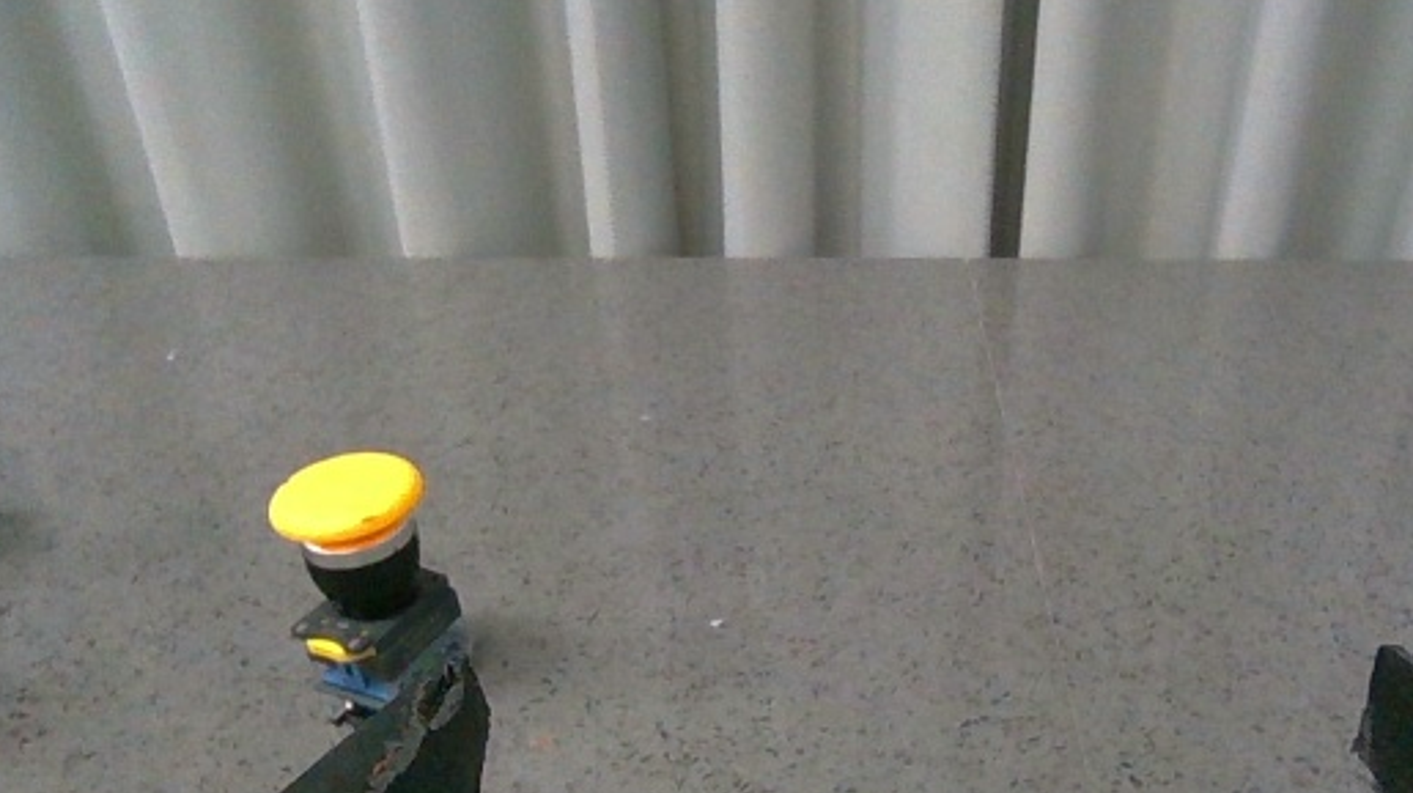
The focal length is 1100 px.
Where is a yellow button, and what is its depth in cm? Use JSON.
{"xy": [344, 500], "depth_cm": 28.8}
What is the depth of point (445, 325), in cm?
57.2
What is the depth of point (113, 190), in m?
0.70
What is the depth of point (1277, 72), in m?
0.61
